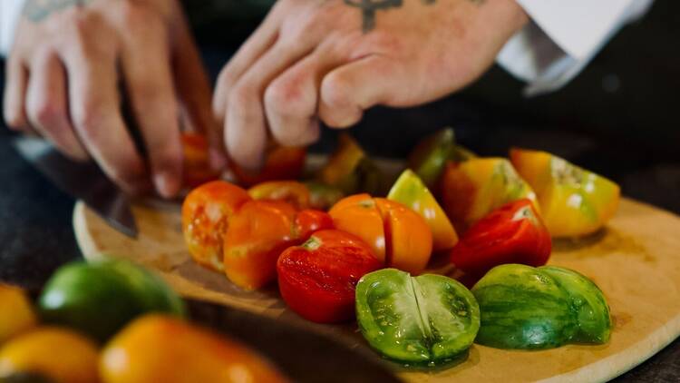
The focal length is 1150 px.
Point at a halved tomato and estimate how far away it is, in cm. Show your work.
Location: (568, 193)
Endpoints: (510, 152), (606, 221)
Apparent span = sqrt((606 - 510)^2 + (221 - 152)^2) = 118 px
Physical span ≈ 7.0 cm
Depth = focal length * physical span / apparent span = 1150 * 7.0 / 118 = 68.2 cm
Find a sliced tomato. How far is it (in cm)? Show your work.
Location: (325, 275)
Endpoints: (290, 307), (363, 241)
Apparent span = sqrt((363 - 290)^2 + (307 - 241)^2) = 98 px
Physical span ≈ 4.9 cm
Depth = focal length * physical span / apparent span = 1150 * 4.9 / 98 = 57.5 cm
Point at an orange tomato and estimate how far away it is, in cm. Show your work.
Location: (265, 240)
Endpoints: (225, 271), (322, 211)
Apparent span = sqrt((322 - 225)^2 + (271 - 211)^2) = 114 px
Physical span ≈ 6.1 cm
Depth = focal length * physical span / apparent span = 1150 * 6.1 / 114 = 61.5 cm
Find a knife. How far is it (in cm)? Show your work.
Location: (80, 182)
Endpoints: (16, 137), (136, 224)
Apparent span = sqrt((136 - 16)^2 + (224 - 137)^2) = 148 px
Physical span ≈ 9.8 cm
Depth = focal length * physical span / apparent span = 1150 * 9.8 / 148 = 76.1 cm
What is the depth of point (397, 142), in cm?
91.1
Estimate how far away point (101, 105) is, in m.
0.72
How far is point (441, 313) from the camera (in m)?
0.54
